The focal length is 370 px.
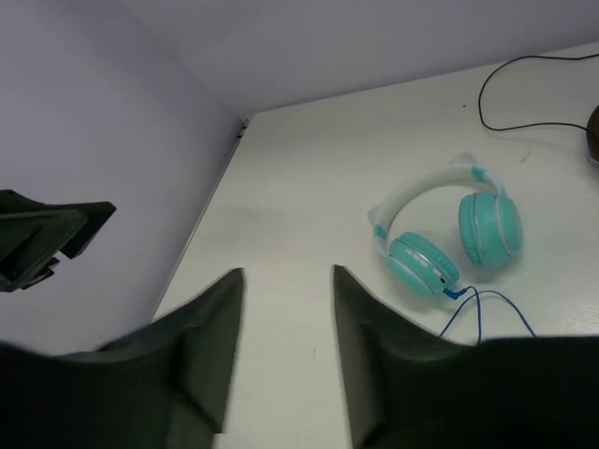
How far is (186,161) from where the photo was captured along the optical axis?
898 millimetres

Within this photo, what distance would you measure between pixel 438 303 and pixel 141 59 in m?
0.77

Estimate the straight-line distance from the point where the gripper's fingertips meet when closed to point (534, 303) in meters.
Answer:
0.36

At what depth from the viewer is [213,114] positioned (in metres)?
0.94

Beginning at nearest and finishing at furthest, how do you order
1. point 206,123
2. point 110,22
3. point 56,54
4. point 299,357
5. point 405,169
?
point 299,357
point 405,169
point 56,54
point 110,22
point 206,123

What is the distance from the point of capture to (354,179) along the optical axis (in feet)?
2.11

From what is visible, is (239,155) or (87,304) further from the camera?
(239,155)

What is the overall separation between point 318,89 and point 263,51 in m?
0.14

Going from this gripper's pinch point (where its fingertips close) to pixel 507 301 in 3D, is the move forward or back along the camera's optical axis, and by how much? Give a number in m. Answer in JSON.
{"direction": "forward", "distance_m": 0.260}

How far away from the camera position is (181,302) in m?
0.75

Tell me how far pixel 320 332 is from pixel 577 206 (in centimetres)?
35.4

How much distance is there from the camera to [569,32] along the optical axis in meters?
0.51

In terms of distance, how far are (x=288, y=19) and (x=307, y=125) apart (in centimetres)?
21.2

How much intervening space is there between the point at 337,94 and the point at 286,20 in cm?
18.8

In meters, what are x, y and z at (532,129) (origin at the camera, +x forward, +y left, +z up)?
(0.493, -0.311, 0.132)

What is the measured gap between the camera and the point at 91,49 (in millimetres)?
725

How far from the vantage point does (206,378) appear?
9.6 centimetres

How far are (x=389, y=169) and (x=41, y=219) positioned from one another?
1.562 feet

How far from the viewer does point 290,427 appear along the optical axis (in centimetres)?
48.3

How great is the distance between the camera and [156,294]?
86.8cm

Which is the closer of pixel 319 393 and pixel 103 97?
pixel 319 393

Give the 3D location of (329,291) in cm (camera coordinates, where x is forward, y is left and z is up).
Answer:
(55.5, -4.3, -9.6)

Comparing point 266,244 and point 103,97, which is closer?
point 266,244

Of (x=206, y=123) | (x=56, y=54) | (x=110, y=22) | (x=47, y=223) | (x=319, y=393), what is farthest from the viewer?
(x=206, y=123)

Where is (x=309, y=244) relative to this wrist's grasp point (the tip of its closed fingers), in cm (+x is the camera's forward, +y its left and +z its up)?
(47.7, -1.9, -1.0)

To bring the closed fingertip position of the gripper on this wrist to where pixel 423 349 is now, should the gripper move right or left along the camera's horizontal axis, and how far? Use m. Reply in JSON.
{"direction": "right", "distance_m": 0.028}

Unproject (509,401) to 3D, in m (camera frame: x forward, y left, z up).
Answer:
(0.033, -0.019, -0.016)
